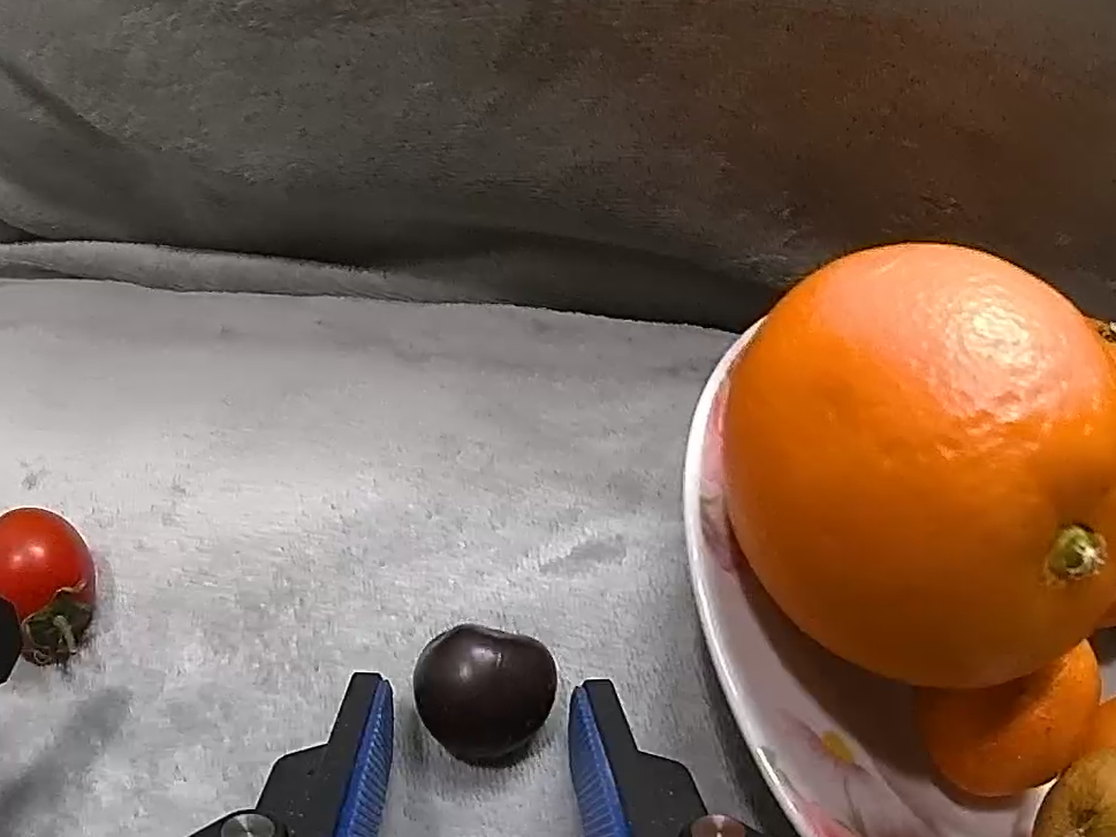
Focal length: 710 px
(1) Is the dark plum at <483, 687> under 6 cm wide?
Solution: Yep
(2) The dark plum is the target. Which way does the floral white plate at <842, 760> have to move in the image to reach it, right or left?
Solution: Left
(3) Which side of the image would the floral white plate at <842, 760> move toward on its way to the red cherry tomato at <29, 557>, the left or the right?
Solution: Left
